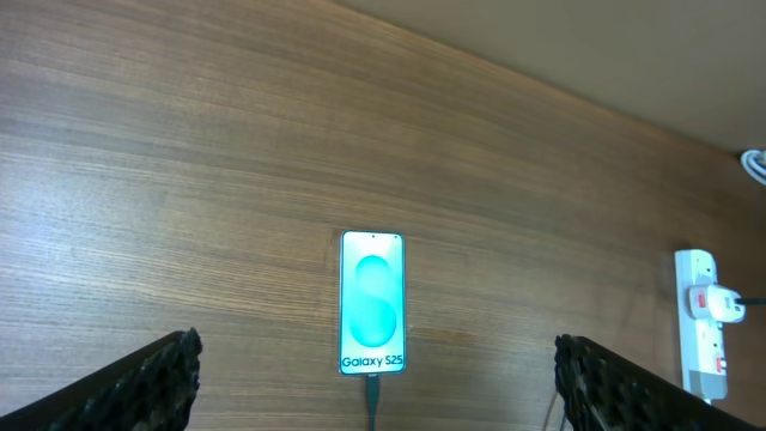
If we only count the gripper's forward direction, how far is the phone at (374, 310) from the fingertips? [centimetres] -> 25.0
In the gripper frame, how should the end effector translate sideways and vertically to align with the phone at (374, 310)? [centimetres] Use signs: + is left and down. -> 1.0, 19.4
